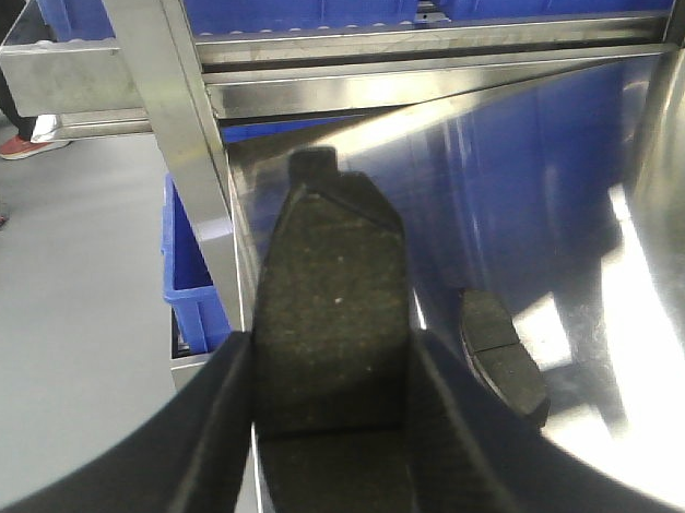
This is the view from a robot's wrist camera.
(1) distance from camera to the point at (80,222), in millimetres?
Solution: About 1815 mm.
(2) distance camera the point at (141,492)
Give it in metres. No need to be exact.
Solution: Close to 0.06 m.
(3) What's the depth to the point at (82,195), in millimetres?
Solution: 1917 mm or so.
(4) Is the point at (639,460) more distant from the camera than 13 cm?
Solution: Yes.
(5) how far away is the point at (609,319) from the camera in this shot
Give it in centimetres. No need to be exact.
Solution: 38 cm, roughly.
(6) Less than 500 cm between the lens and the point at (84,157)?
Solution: Yes.
